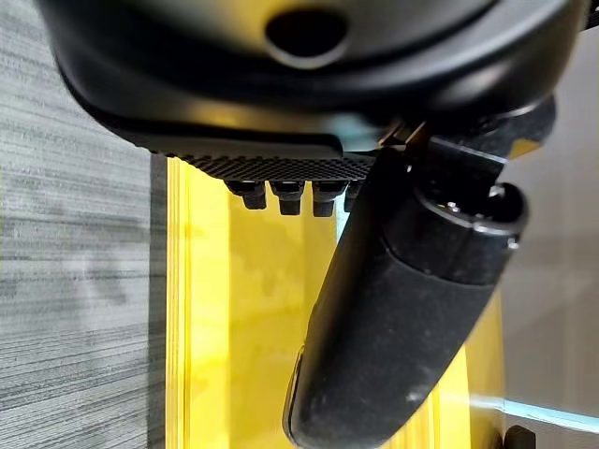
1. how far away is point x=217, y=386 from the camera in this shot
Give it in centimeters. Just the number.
51.2
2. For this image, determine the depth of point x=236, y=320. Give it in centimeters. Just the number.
55.1
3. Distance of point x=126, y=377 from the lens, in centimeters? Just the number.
58.5
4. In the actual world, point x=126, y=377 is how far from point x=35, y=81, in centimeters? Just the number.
58.5
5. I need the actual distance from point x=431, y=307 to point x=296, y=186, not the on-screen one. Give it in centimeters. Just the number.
10.2
